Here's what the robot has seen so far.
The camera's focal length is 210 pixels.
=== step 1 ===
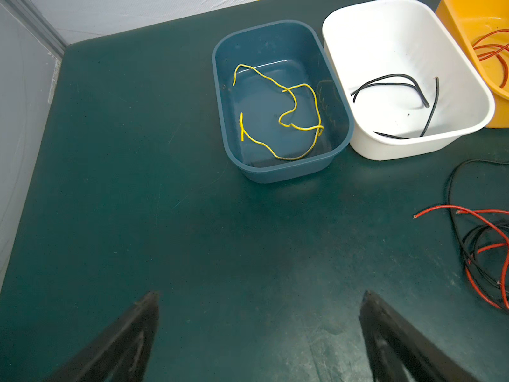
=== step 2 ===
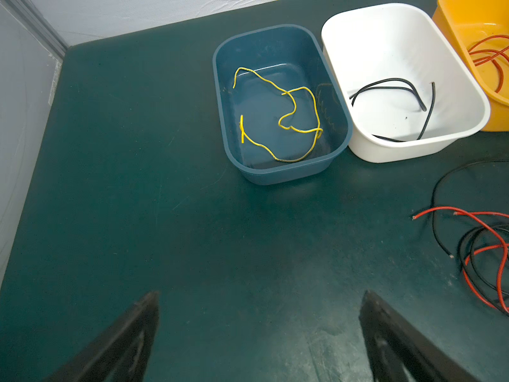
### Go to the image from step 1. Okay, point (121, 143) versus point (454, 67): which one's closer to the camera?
point (454, 67)

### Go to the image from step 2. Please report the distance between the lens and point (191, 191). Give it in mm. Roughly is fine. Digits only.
331

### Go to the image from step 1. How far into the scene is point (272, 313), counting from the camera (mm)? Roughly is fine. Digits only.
259

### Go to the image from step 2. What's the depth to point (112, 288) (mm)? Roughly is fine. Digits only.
294

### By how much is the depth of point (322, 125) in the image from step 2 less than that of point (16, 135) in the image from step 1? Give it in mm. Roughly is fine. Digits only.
61

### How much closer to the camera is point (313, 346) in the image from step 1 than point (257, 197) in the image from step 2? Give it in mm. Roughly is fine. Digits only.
72

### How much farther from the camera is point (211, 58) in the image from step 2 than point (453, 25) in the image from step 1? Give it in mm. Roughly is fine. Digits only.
136

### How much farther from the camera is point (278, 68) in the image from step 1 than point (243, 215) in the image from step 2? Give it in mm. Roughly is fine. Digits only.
77

